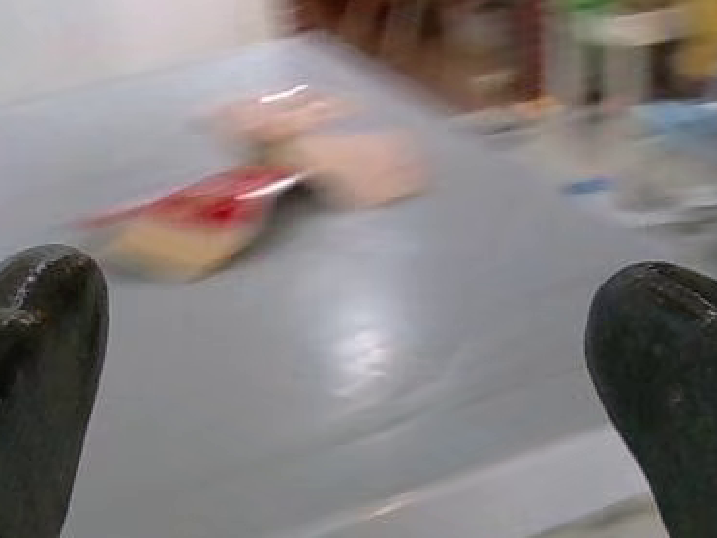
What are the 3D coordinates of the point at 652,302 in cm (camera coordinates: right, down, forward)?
(3.4, 0.4, 9.5)

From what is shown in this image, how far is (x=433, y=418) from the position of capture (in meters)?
0.317

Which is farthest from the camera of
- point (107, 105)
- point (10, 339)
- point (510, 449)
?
point (107, 105)

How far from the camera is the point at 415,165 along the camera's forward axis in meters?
0.558

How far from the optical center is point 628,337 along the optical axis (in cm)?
9.9

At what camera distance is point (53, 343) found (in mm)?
77

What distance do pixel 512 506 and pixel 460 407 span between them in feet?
0.143

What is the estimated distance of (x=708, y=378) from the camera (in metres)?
0.082

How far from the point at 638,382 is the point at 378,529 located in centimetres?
20.0

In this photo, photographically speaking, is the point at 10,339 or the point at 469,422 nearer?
the point at 10,339

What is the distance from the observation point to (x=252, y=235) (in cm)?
47.8

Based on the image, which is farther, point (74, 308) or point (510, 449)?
point (510, 449)

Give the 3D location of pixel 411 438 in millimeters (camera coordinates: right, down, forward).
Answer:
(20, 65, 308)

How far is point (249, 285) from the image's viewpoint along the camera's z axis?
431 mm

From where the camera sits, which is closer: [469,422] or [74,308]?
[74,308]

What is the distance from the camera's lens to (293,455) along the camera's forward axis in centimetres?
30.6

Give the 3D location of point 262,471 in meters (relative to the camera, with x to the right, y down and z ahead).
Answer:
(-0.037, 0.076, 0.300)

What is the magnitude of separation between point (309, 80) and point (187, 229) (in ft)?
1.343

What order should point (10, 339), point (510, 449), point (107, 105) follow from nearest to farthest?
point (10, 339) < point (510, 449) < point (107, 105)

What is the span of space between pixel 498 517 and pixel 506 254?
0.554 ft

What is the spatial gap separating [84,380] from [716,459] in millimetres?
65

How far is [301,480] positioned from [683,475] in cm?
22.3

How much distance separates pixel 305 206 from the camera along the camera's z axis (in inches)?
20.23
